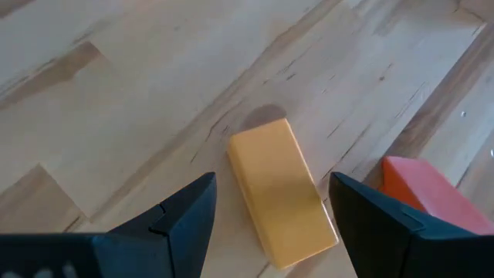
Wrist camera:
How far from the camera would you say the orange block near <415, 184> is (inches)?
Maybe 5.1 in.
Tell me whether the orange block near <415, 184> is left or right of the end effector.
Right, no doubt.
